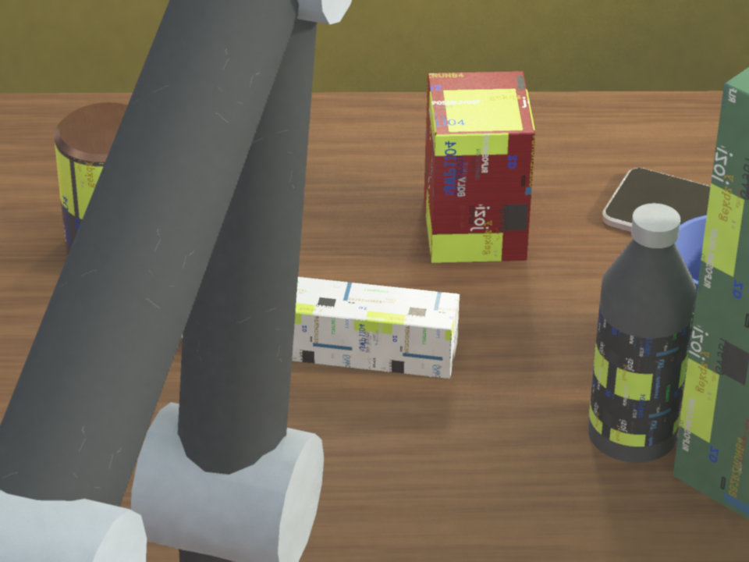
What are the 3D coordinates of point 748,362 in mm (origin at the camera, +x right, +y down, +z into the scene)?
(233, 51, 1367)

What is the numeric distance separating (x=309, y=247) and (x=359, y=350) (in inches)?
5.74

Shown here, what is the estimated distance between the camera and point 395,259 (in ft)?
5.412

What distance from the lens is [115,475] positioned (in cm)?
93.8

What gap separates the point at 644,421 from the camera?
4.774 feet

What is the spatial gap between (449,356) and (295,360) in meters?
0.111

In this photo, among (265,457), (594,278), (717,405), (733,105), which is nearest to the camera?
(265,457)

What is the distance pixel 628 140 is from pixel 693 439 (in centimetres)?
40.1

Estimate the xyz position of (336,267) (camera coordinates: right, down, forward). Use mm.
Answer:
(-28, -10, 1642)

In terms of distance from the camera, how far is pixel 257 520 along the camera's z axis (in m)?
1.183

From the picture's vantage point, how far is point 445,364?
153.5cm

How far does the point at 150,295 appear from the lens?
96.5 centimetres

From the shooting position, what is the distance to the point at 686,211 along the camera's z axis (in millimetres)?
1687

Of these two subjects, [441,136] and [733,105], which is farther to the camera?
[441,136]

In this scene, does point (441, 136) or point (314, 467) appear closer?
point (314, 467)

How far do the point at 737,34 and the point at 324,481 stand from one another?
2.948 feet

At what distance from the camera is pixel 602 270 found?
1.642 m
